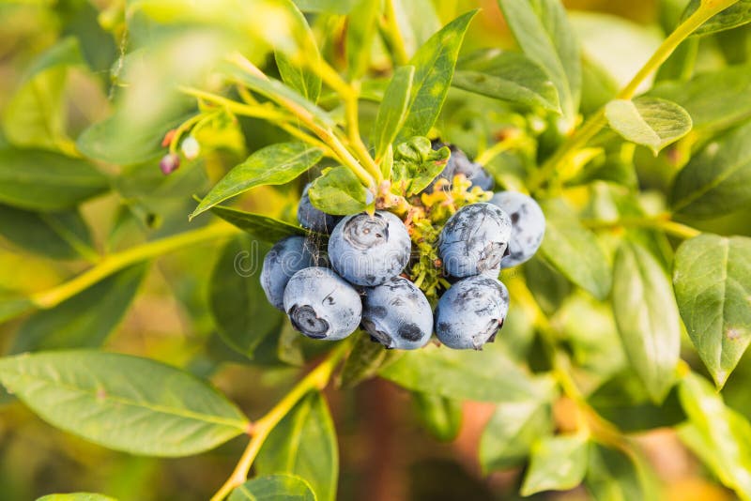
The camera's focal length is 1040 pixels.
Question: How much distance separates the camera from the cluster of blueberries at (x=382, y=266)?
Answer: 0.177 metres

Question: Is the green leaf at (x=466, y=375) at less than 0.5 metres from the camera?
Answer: yes

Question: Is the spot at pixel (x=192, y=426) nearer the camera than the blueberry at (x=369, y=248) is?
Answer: no

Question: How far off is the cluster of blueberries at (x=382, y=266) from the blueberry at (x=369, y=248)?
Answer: 0.004 metres

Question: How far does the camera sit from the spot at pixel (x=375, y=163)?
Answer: 0.185 metres

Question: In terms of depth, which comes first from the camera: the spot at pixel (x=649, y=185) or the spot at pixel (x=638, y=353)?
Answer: the spot at pixel (x=638, y=353)

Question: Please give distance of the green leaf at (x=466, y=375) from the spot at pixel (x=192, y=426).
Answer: 0.062 metres

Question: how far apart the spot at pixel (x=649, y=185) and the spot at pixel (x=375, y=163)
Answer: 0.194 metres

